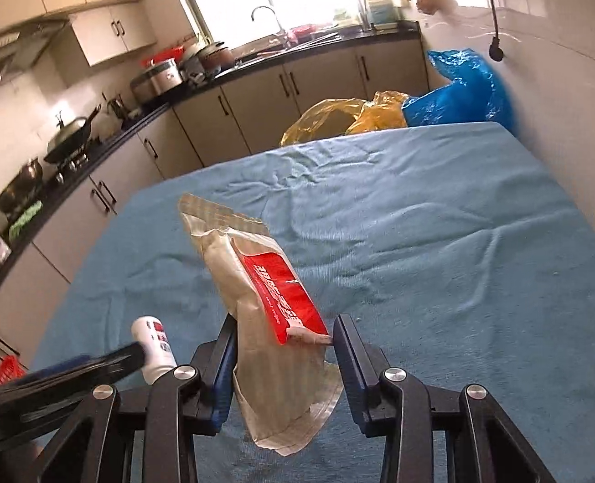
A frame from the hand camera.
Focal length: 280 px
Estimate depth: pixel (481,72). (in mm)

466 mm, roughly.

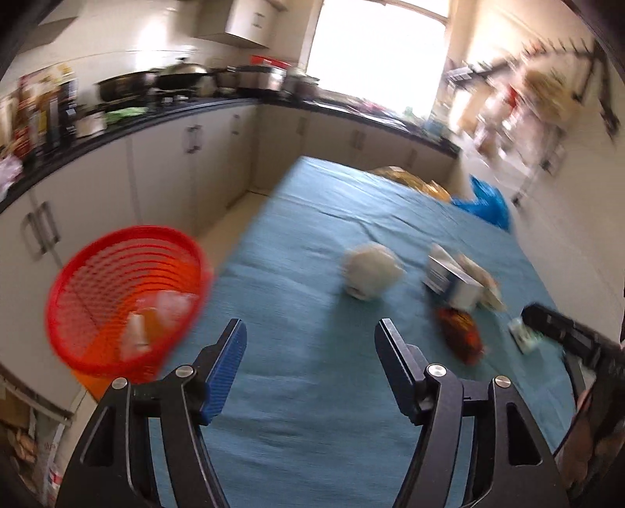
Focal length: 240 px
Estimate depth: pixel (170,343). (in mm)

158 mm, roughly.

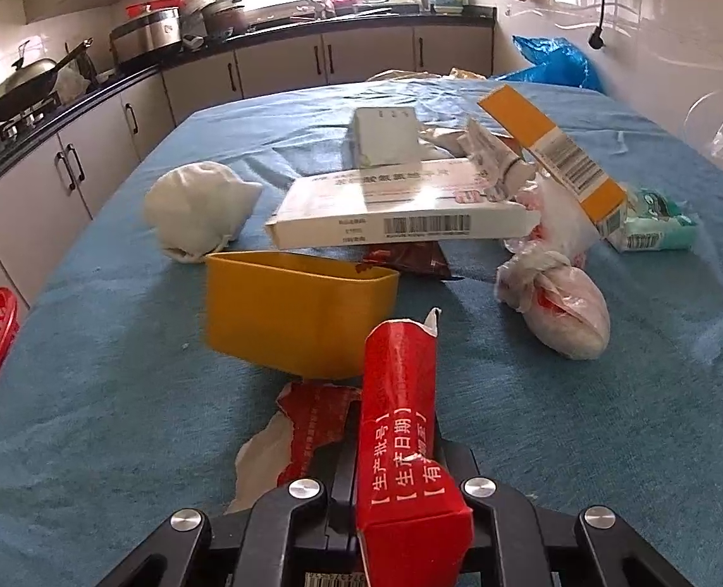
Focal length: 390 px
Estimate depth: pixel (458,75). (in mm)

877 mm, roughly.

